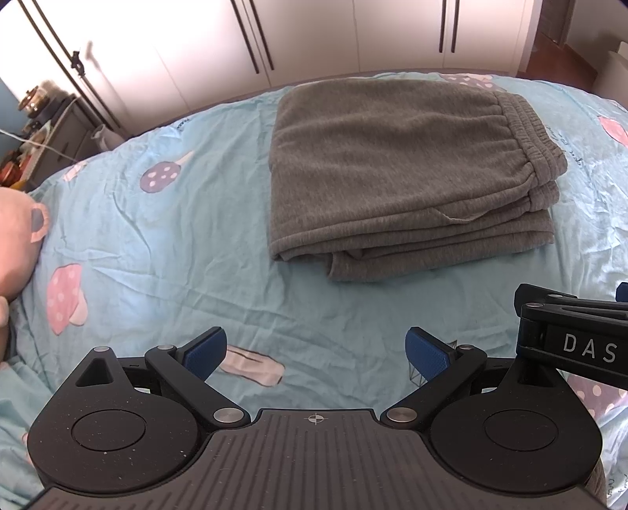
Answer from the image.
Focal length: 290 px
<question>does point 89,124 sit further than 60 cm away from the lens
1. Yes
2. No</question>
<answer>1. Yes</answer>
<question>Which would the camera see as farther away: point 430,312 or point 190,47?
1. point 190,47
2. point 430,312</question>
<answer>1. point 190,47</answer>
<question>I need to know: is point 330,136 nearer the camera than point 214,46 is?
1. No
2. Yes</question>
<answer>2. Yes</answer>
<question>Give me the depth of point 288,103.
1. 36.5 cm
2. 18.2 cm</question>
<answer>1. 36.5 cm</answer>
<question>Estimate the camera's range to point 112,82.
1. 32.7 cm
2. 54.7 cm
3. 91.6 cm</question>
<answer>3. 91.6 cm</answer>
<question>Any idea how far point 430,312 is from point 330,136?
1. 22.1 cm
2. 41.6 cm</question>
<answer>1. 22.1 cm</answer>
